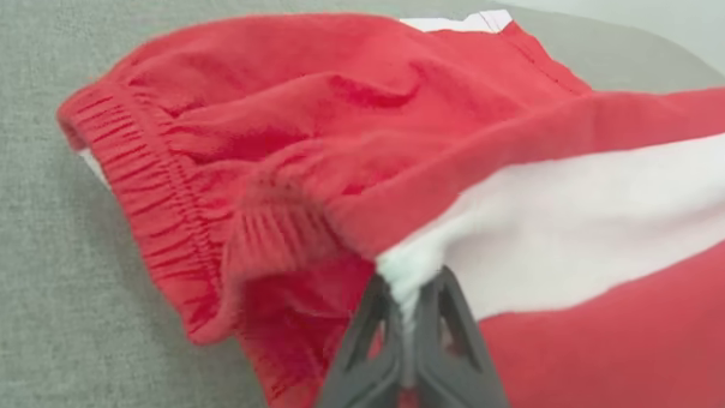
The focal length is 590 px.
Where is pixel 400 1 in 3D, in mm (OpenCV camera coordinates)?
(28, -142, 430)

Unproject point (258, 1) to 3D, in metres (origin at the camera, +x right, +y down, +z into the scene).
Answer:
(-0.058, -0.114, 0.349)

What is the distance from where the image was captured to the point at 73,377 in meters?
0.15

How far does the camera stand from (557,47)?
0.50m

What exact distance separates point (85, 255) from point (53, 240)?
0.035 ft

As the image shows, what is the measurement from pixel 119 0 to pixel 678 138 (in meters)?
0.26

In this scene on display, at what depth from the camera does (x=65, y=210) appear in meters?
0.19

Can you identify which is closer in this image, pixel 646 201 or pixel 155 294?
pixel 646 201

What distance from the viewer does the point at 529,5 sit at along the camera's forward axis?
74.2cm

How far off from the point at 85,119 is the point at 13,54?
8.3 cm

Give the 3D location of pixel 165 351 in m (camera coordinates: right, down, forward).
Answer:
(-0.057, 0.043, 0.169)

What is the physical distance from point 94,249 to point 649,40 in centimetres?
62.8

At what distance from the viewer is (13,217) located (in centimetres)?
18.3

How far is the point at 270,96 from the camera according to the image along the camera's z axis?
0.21m

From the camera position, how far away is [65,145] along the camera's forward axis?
8.29 inches

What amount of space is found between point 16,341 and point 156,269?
40 millimetres

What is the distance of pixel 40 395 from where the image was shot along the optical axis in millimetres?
149

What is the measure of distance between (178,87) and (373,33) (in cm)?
12.9

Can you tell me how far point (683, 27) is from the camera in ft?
2.82
